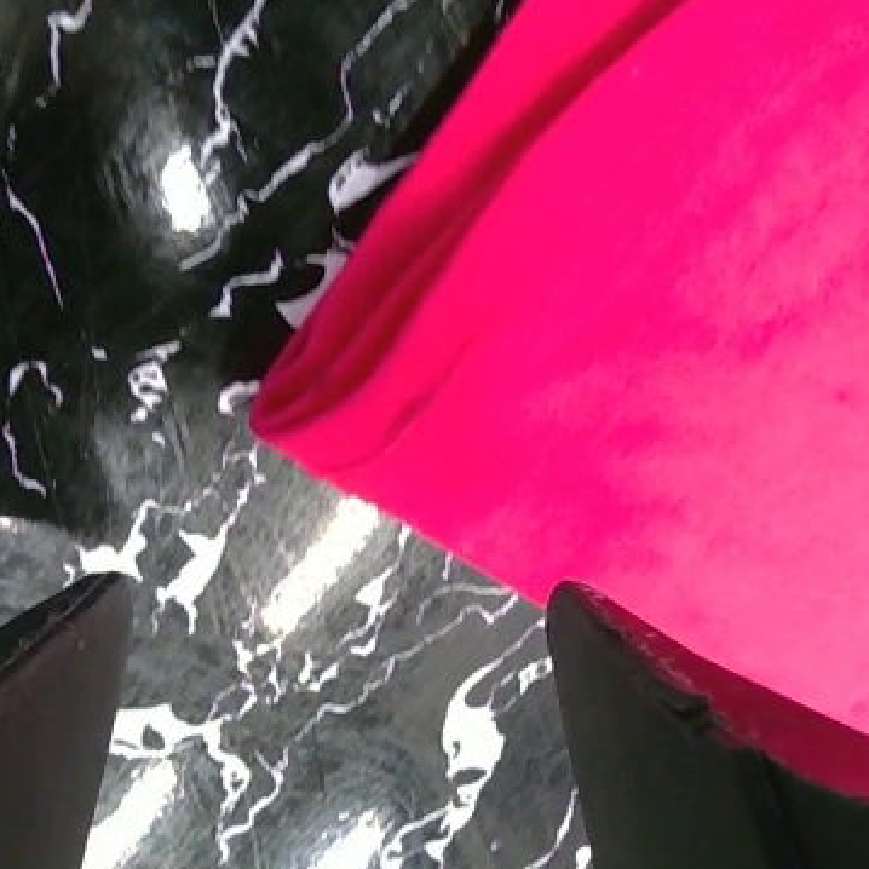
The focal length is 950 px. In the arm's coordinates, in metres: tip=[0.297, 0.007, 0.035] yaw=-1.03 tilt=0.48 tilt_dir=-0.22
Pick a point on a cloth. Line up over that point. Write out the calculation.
Cloth: pixel (724, 323)
Where the gripper would land: (290, 524)
Error right in the image ≈ 0.082 m
Error up in the image ≈ 0.031 m
Image right, in the arm's axes = (cos(yaw), sin(yaw)) = (cos(-1.03), sin(-1.03)) = (0.515, -0.857)
Image up, in the arm's axes = (-sin(yaw), cos(yaw)) = (0.857, 0.515)
Move = error right × image right + error up × image up = 0.082 × (0.515, -0.857) + 0.031 × (0.857, 0.515) = (0.069, -0.054) m
Target = tip + move = (0.297, 0.007) + (0.069, -0.054) = (0.366, -0.047) m
Length of the move = √(0.069² + (-0.054)²) = 0.088 m
Lined up already (within 0.02 m)? 0.088 ≥ 0.02, so no
